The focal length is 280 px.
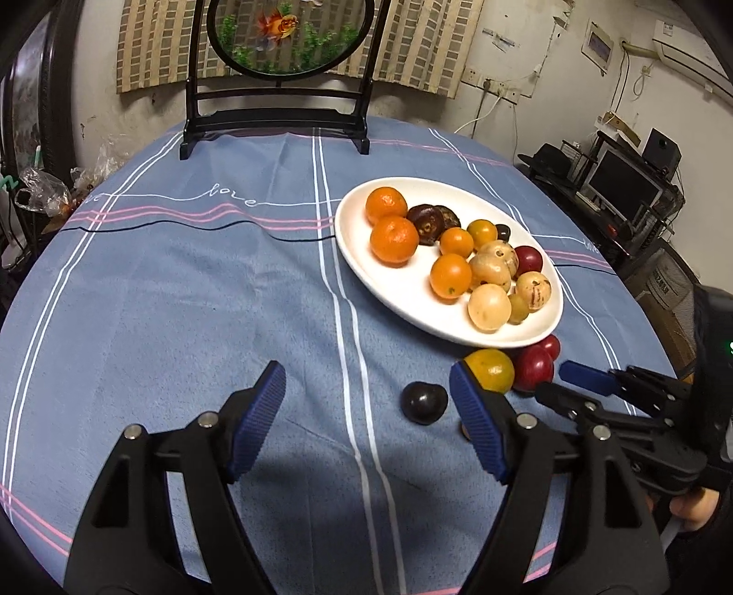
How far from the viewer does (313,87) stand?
35.56 inches

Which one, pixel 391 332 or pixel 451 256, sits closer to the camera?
pixel 391 332

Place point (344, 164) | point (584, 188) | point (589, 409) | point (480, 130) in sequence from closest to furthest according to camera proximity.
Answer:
1. point (589, 409)
2. point (344, 164)
3. point (480, 130)
4. point (584, 188)

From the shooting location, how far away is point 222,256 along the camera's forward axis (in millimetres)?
224

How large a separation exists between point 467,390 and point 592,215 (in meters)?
1.219

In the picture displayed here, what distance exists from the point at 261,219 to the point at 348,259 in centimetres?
13.4

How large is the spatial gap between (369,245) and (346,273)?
4.1 cm

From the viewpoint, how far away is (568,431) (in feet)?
0.571

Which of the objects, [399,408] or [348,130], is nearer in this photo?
[399,408]

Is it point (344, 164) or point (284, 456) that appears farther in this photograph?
point (344, 164)

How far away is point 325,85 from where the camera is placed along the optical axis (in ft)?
2.980

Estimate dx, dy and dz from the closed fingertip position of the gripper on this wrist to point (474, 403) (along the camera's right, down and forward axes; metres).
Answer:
(0.038, 0.005, -0.042)

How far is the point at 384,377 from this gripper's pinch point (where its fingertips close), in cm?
6.2

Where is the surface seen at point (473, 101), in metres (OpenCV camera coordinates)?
(0.493, -0.875, 1.015)

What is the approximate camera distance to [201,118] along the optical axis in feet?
1.299

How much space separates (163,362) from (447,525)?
0.215m

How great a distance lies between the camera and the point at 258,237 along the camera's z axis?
0.788ft

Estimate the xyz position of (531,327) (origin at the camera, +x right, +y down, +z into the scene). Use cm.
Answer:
(15.6, 3.4, 23.2)

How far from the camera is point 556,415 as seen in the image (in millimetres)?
183

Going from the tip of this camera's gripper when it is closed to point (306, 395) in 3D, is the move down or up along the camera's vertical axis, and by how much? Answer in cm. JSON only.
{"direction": "down", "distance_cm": 3.2}

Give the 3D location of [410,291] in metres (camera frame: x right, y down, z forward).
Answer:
(0.039, 0.000, 0.246)

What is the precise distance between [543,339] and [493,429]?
7.33 inches

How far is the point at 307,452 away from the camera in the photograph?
142 millimetres

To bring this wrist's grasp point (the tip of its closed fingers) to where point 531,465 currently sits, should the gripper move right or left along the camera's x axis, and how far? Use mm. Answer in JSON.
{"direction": "right", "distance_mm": 42}

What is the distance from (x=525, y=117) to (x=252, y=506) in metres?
1.654

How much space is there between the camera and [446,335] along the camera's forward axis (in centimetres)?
18.7

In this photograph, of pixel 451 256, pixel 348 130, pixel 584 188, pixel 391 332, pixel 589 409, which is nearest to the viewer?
pixel 589 409
